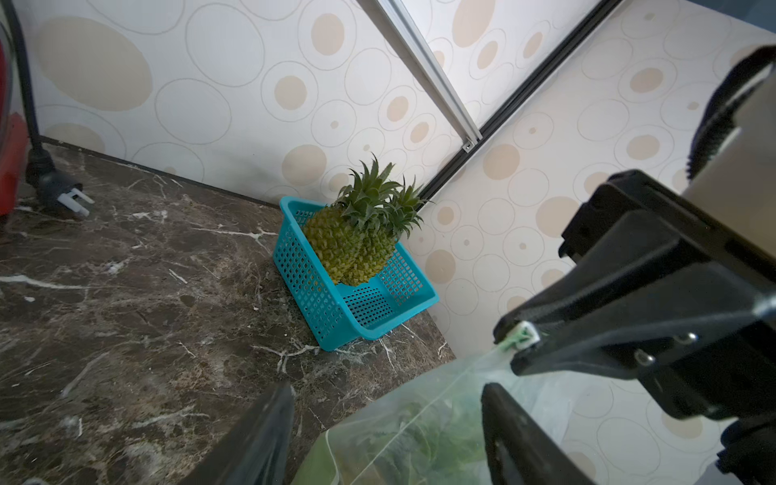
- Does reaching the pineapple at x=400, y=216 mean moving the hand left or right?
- Right.
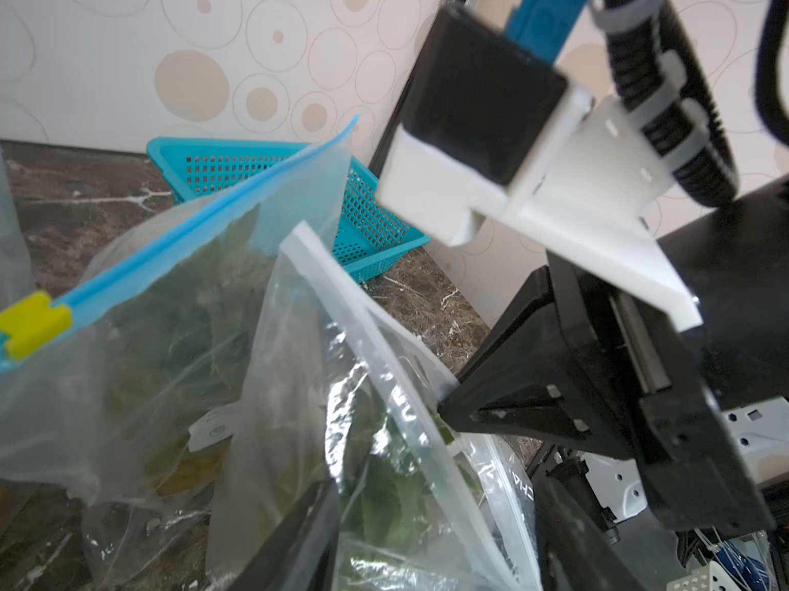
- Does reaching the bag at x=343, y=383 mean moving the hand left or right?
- Left.
